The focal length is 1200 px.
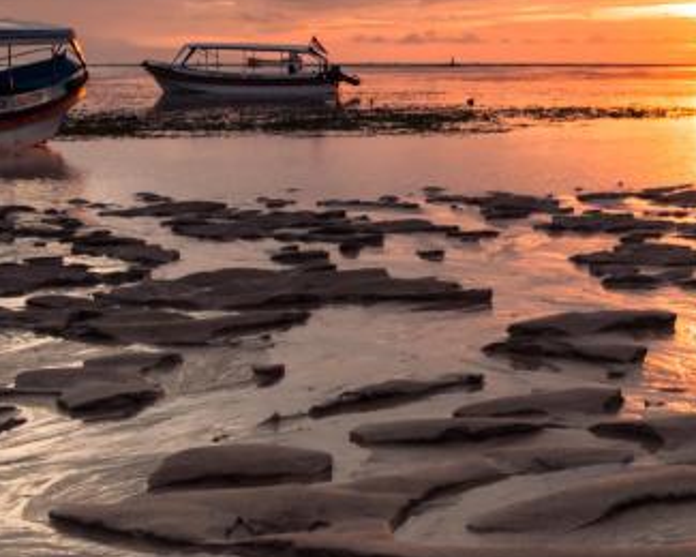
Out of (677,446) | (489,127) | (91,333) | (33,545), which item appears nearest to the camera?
(33,545)

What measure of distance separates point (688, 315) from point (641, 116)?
1692 inches

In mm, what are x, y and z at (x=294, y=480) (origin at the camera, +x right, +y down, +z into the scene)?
(-286, 1090, 6508)

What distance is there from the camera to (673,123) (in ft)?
155

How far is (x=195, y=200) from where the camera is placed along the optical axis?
21.6 meters

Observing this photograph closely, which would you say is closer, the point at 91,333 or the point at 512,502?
the point at 512,502

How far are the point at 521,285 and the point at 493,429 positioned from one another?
5996 mm

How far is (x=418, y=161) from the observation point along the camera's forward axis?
100ft

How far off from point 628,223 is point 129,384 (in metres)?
10.9

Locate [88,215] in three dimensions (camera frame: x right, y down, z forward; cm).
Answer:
(-428, -105, 2015)

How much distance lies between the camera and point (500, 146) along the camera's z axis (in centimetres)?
3542

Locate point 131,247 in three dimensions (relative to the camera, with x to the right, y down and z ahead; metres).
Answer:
(-2.75, -0.40, 15.51)

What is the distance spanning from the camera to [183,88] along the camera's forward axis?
224 ft

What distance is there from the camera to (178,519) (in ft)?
19.1

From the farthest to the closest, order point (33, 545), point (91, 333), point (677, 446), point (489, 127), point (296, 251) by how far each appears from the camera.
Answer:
point (489, 127)
point (296, 251)
point (91, 333)
point (677, 446)
point (33, 545)

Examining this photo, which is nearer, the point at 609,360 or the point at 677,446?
the point at 677,446

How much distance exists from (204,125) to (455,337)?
36.8 m

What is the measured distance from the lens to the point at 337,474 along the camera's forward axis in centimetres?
663

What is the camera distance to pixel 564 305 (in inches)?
470

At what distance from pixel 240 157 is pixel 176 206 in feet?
39.9

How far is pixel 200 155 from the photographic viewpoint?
32.8 meters

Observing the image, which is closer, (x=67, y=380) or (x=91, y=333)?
(x=67, y=380)

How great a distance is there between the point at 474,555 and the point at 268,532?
1.01m
